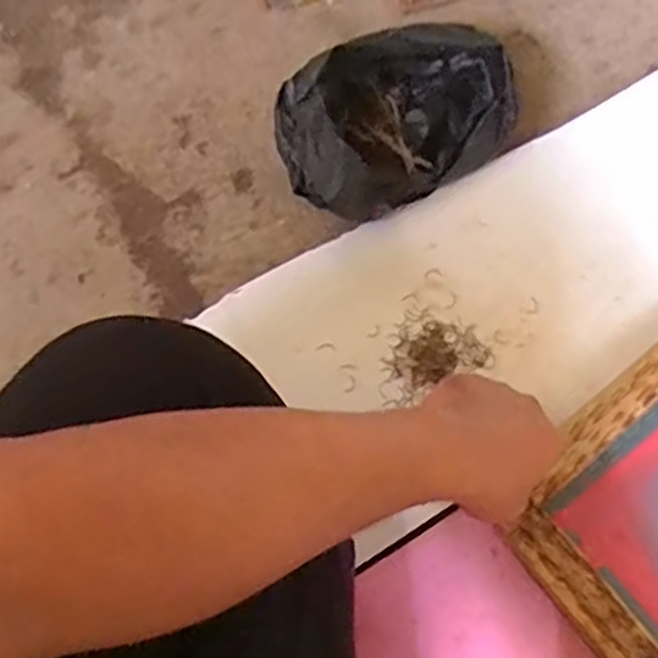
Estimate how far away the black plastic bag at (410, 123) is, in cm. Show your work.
Endpoints: (282, 160), (512, 68)
True size ≈ 21.0 cm
Apparent size = sqrt((512 - 282)^2 + (160 - 68)^2) = 248 px
Focal length ≈ 770 px
Distance = focal length * true size / apparent size = 770 * 21.0 / 248 = 65.2 cm
